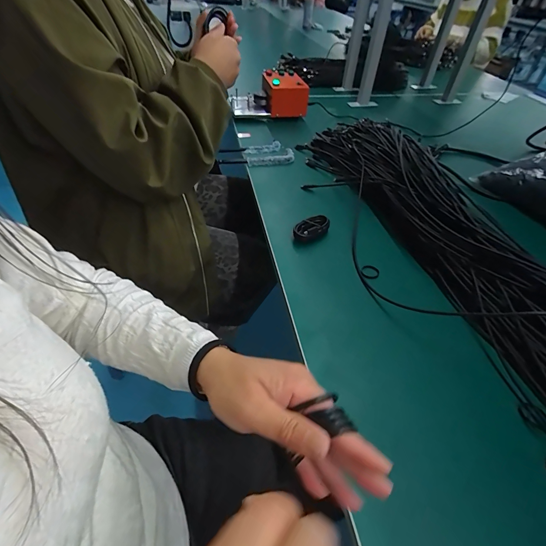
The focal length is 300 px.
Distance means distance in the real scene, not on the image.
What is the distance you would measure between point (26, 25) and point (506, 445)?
0.72 meters

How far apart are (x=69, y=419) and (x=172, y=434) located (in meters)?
0.29

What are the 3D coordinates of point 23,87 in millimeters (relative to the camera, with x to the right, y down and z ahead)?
(-311, -232, 376)

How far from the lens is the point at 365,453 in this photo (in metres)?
0.20

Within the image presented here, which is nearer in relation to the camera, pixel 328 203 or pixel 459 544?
pixel 459 544

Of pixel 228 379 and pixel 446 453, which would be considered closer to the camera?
pixel 228 379

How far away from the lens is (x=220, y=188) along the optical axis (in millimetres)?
835

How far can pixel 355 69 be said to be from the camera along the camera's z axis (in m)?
1.07

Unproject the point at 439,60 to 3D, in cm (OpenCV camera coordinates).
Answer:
(70.4, -90.2, 129.0)

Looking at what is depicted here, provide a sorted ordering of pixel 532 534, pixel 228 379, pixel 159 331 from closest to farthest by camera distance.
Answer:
pixel 228 379, pixel 159 331, pixel 532 534

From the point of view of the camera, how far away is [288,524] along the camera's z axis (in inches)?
5.49

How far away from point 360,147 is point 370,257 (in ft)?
0.98

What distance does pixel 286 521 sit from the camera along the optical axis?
140 mm

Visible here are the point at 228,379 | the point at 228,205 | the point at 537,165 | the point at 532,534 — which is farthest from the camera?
the point at 228,205

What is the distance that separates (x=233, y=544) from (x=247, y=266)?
589mm

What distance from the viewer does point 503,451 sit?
342 mm

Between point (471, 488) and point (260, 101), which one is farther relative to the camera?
point (260, 101)

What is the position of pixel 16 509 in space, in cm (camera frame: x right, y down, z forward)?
(-10.9, 10.1, 12.8)

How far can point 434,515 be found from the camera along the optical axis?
1.294 feet

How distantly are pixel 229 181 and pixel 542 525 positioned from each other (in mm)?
858

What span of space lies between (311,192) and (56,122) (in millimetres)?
426

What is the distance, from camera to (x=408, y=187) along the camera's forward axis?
50.9 centimetres

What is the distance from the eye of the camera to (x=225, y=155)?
69.5 cm
